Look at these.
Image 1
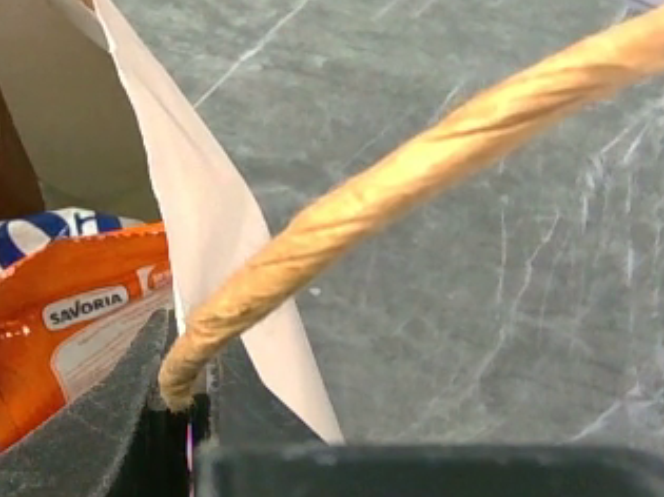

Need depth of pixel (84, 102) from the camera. approximately 252mm
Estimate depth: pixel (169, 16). approximately 516mm
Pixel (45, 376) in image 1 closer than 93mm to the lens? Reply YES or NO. NO
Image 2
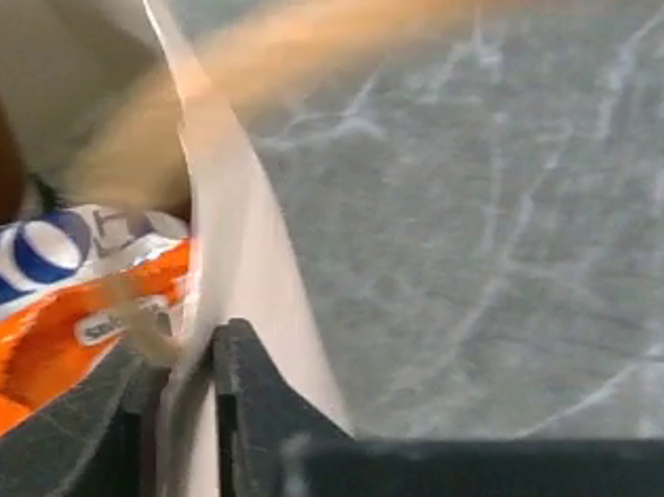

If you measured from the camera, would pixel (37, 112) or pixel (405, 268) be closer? pixel (37, 112)
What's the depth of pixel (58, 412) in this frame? approximately 93mm
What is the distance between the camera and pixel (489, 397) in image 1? approximately 460mm
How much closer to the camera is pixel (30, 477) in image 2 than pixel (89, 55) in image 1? 160mm
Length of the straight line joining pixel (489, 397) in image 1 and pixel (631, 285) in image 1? approximately 108mm
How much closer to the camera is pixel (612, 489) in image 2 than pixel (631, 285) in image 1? 458mm
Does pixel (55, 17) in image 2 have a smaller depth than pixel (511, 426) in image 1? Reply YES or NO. YES
